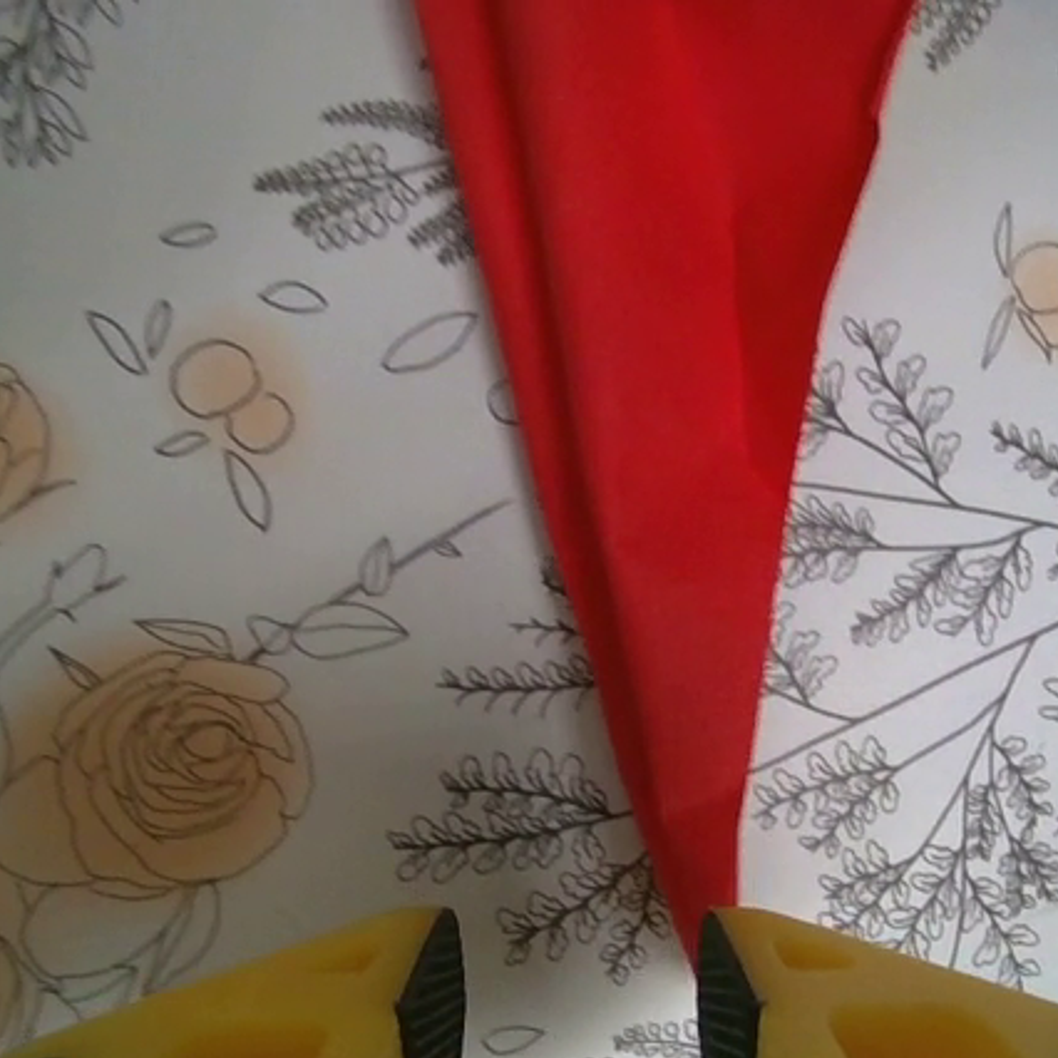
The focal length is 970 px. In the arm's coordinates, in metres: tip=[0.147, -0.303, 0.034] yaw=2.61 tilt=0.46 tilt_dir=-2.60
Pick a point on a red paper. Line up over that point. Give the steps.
Red paper: at (661, 155)
Going straight down, the gripper lands at: (539, 880)
Gap right in the image ~ 0.014 m
Gap up in the image ~ 0.083 m
Image right, in the arm's axes = (cos(yaw), sin(yaw)) = (cos(2.61), sin(2.61)) = (-0.862, 0.507)
Image up, in the arm's axes = (-sin(yaw), cos(yaw)) = (-0.507, -0.862)
Move = gap right * image right + gap up * image up = 0.014 * (-0.862, 0.507) + 0.083 * (-0.507, -0.862) = (-0.054, -0.064) m
Target = tip + move = (0.147, -0.303) + (-0.054, -0.064) = (0.093, -0.367) m
Length of the move = sqrt((-0.054)**2 + (-0.064)**2) = 0.084 m
Lined up before moving (within 0.02 m)? 0.084 >= 0.02, so no
